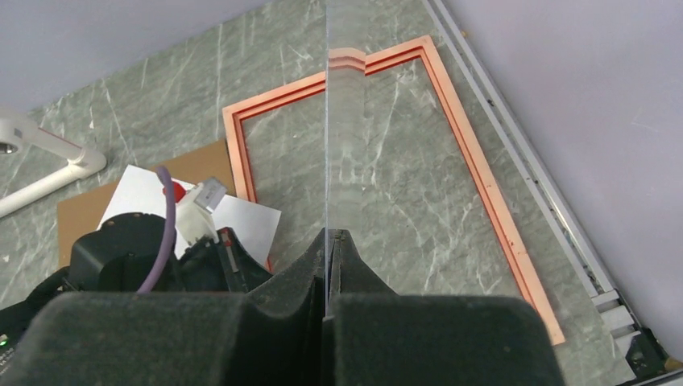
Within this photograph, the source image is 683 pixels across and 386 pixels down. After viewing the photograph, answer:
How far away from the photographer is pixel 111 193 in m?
0.558

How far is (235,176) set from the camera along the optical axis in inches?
20.32

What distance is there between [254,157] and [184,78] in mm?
211

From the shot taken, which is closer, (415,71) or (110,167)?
(415,71)

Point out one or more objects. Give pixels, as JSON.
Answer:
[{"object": "clear pane", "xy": [342, 121]}]

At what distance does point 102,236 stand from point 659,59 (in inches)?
17.65

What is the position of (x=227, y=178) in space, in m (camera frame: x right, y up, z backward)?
(-0.182, 0.020, -0.528)

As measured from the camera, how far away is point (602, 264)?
430 millimetres

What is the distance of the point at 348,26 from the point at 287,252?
1.214ft

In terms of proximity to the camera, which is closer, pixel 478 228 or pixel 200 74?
pixel 478 228

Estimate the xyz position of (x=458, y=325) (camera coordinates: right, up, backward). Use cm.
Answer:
(1.0, -1.2, -3.2)

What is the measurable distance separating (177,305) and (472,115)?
0.507 metres

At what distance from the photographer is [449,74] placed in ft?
1.682

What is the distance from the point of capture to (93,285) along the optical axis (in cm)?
25.6

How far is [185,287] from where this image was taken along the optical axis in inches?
13.39

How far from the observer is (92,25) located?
547mm

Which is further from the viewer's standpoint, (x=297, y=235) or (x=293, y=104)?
(x=293, y=104)

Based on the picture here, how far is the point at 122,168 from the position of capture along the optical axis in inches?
22.48
